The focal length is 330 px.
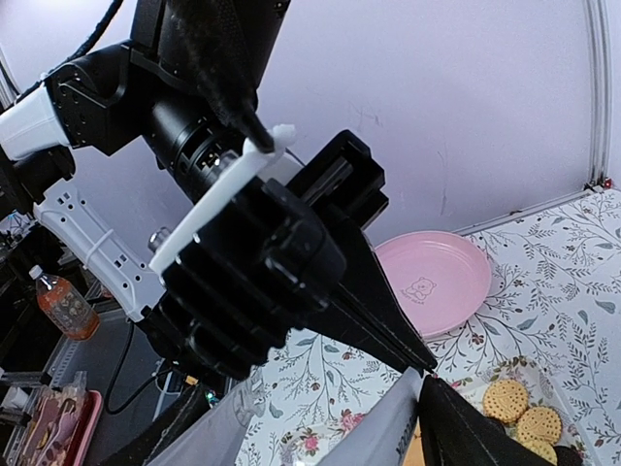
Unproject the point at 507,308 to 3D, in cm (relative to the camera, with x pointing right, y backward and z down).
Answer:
(25.1, -36.3, 9.9)

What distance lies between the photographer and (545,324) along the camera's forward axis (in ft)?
1.05

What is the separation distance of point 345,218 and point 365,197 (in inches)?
1.58

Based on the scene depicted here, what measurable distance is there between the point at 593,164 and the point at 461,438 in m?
0.69

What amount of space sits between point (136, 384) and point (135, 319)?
20.4 cm

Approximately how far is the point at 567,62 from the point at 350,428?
0.64 metres

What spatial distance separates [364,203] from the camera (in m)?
0.17

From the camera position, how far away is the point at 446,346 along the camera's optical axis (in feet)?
1.18

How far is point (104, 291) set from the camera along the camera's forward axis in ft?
2.30

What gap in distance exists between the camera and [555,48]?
38.3 centimetres

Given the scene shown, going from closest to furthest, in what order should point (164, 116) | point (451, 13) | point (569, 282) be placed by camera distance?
point (164, 116), point (569, 282), point (451, 13)

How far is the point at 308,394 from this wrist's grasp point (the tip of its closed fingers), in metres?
0.32

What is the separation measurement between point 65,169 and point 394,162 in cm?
47.7

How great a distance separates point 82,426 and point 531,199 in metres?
0.91

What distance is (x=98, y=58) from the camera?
0.482ft

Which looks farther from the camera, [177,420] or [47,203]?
[47,203]

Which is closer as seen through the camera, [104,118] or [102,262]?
[104,118]

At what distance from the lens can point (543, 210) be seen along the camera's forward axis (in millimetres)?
473

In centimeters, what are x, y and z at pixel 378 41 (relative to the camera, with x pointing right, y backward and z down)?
(9.6, -41.1, -26.9)

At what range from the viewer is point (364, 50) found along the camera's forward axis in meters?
0.42

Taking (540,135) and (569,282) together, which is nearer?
(569,282)

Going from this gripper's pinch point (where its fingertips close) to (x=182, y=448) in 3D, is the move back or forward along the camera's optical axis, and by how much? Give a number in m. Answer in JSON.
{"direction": "back", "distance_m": 0.027}

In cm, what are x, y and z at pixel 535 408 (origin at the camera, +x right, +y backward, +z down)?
(22.0, -24.1, 17.4)

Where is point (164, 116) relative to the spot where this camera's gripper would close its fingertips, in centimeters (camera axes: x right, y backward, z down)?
(-8.0, -6.4, -11.3)

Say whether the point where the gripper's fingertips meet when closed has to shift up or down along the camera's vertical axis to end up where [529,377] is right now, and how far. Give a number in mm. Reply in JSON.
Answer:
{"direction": "down", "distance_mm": 105}

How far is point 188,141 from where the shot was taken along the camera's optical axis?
151 mm

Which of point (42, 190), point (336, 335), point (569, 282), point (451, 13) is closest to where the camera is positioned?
point (336, 335)
